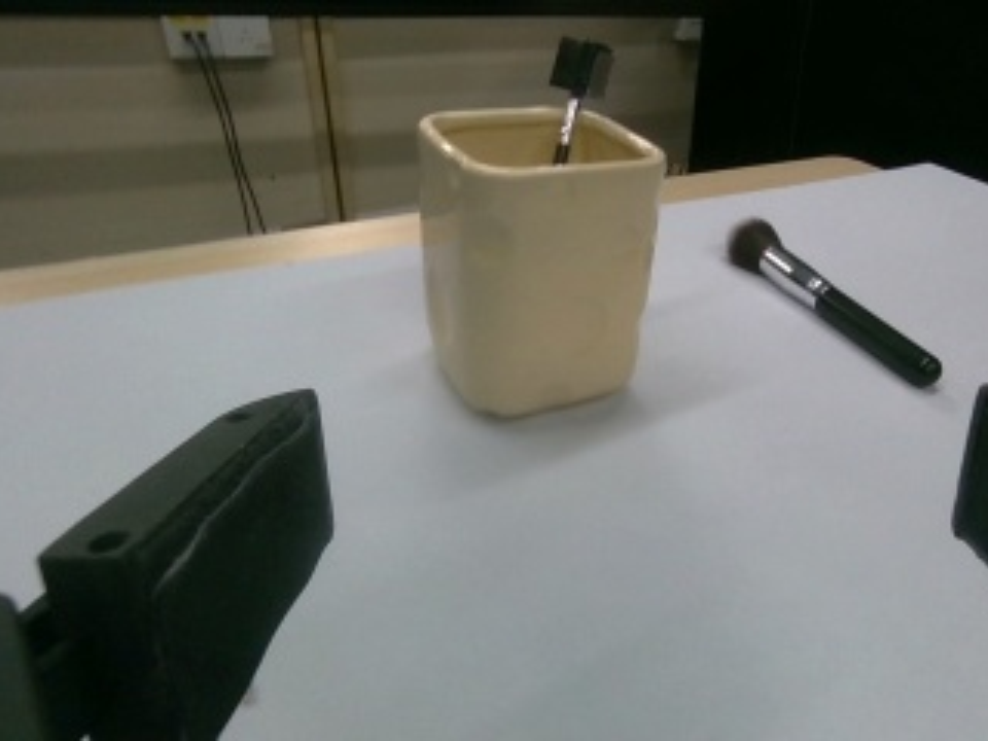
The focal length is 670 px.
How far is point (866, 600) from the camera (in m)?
0.222
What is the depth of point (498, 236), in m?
0.231
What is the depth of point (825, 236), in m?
0.484
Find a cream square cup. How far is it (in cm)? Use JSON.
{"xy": [535, 226], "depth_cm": 23.3}
